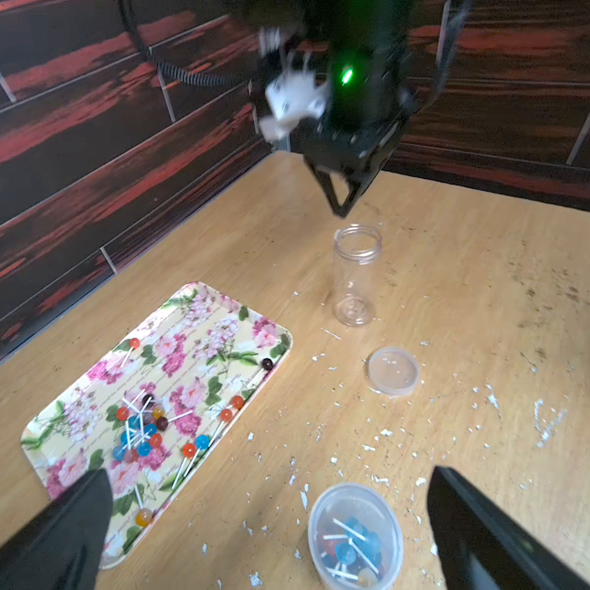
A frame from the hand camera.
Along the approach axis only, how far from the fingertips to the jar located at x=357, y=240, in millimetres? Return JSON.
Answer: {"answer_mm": 295}
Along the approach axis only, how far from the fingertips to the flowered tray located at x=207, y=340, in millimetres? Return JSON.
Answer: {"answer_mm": 317}
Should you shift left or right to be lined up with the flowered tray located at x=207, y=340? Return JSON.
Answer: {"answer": "left"}
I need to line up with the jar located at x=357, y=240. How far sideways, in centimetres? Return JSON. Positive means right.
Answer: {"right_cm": 10.6}
